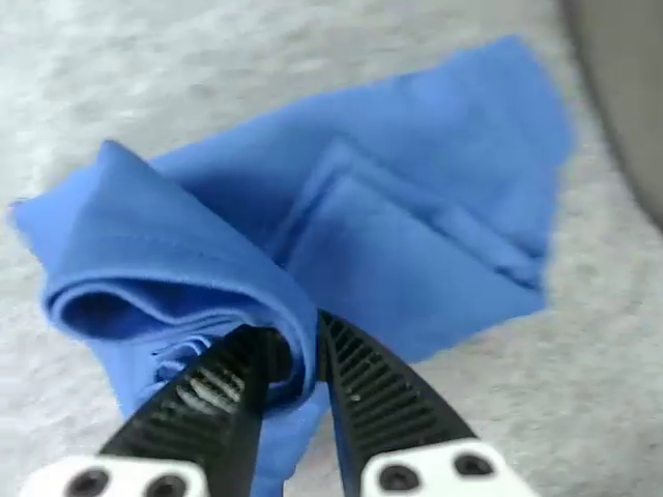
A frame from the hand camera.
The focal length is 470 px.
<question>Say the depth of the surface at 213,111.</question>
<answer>Roughly 19 centimeters.</answer>
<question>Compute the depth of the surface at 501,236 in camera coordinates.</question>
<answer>It's roughly 19 centimeters from the lens.</answer>
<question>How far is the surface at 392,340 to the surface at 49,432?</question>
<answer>The distance is about 16 centimeters.</answer>
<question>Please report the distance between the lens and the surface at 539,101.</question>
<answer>19 centimeters, roughly.</answer>
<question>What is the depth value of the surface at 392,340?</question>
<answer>20 centimeters, roughly.</answer>
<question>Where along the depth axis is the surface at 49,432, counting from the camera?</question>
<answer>The camera is 22 centimeters from the surface at 49,432.</answer>
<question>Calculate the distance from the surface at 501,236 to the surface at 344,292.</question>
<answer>Best guess: 7 centimeters.</answer>
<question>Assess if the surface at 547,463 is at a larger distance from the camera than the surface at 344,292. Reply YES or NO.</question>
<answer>YES</answer>
